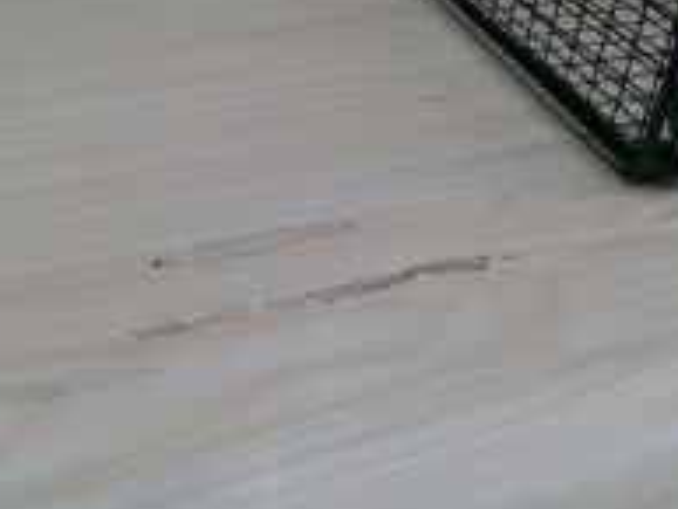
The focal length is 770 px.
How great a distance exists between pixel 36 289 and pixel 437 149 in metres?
0.131

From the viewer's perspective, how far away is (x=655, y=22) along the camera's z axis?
31.1 centimetres

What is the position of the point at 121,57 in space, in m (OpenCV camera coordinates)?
(-0.086, -0.078, 0.294)

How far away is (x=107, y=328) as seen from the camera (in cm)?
18.6

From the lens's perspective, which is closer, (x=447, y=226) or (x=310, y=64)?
(x=447, y=226)

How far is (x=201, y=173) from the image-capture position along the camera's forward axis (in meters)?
0.236

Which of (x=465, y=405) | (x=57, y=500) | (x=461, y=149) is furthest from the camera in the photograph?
(x=461, y=149)

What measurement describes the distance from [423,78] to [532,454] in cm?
16.2

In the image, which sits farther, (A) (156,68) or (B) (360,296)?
(A) (156,68)

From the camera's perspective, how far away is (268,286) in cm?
19.9

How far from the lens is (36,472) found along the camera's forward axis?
155 mm

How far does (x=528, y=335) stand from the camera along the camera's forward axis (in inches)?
7.46

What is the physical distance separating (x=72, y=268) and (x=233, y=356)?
5.6 cm

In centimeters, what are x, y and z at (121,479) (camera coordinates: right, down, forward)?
(-4.5, 4.6, 15.5)

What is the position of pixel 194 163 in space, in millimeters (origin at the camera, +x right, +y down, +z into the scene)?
(-46, -29, 241)

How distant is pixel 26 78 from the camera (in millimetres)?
280

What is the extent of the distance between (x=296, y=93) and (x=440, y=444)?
152 millimetres

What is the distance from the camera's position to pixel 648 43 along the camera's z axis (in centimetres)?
30.8

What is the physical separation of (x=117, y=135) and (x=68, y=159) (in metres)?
0.020

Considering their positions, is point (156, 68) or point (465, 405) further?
point (156, 68)

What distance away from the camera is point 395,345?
185 millimetres

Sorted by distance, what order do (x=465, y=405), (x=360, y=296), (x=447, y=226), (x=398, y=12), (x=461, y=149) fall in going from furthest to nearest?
(x=398, y=12)
(x=461, y=149)
(x=447, y=226)
(x=360, y=296)
(x=465, y=405)

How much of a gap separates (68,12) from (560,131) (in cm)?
21.4
